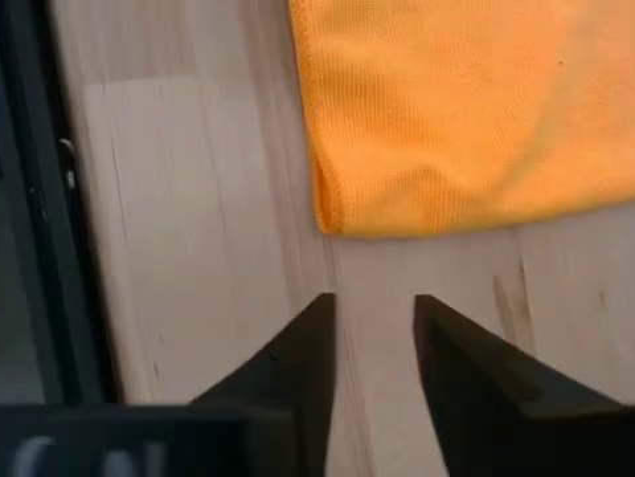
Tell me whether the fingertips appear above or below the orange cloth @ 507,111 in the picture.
Below

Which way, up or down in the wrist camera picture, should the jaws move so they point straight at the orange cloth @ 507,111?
Up

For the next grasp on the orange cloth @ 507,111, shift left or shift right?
Right

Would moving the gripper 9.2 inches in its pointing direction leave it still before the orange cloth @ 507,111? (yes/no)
No

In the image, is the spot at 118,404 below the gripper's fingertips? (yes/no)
Yes

